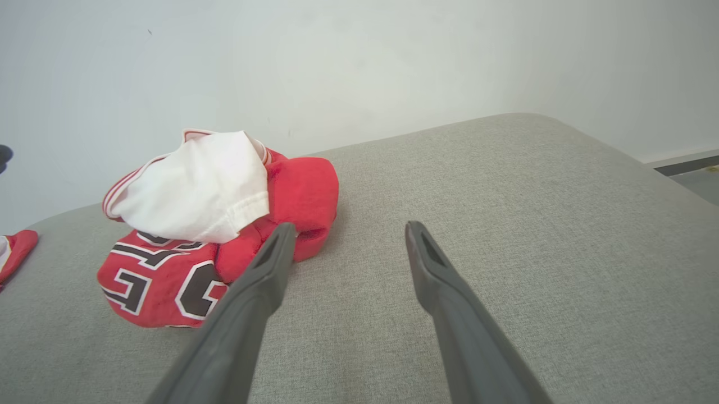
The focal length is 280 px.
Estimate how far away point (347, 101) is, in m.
0.591
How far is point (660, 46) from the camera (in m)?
0.544
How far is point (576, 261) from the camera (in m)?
0.214
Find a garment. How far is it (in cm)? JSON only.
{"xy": [213, 224], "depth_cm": 20.3}
